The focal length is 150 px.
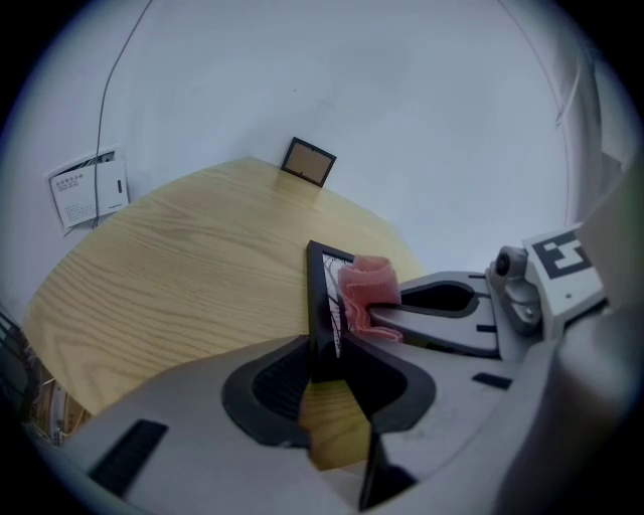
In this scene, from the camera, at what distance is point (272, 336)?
10.2 cm

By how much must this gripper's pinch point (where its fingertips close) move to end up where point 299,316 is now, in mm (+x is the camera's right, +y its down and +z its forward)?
(-29, -2, 15)

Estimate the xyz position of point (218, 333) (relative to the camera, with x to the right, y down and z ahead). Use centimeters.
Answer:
(-7.1, 5.2, 8.5)

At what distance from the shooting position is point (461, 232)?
0.619 meters

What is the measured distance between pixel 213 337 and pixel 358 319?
0.112 meters

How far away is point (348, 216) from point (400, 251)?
17.0 cm

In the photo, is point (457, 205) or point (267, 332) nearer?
point (267, 332)

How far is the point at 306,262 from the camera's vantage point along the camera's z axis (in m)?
0.181

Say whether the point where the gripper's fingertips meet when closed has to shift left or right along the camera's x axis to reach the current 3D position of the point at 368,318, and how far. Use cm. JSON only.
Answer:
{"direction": "right", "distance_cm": 3.2}

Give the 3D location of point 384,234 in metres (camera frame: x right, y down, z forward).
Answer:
(0.179, -0.066, 0.423)

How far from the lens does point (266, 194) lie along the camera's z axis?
0.265 meters

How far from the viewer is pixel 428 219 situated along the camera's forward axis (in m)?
0.580

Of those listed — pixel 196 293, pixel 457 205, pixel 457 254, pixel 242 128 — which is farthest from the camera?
pixel 457 254

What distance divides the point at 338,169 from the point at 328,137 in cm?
10.8

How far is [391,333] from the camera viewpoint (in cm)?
10.5

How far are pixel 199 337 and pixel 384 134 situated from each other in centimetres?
61.3

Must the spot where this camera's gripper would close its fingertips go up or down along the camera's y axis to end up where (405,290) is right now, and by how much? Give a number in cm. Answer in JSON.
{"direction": "up", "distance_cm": 2.2}

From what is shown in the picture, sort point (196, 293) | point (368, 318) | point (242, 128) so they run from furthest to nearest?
point (242, 128) > point (368, 318) > point (196, 293)

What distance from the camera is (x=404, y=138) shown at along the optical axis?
39.2 cm

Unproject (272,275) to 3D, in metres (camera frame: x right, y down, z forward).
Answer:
(-0.050, 0.017, 0.143)

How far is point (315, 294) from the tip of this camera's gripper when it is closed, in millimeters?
39

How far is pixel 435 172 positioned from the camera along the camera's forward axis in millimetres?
454

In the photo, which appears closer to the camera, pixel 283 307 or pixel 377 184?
pixel 283 307

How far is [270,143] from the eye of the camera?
40.0cm

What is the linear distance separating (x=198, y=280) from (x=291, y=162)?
0.462m

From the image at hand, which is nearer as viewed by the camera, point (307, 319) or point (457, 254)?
point (307, 319)

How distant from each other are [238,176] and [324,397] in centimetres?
37.3
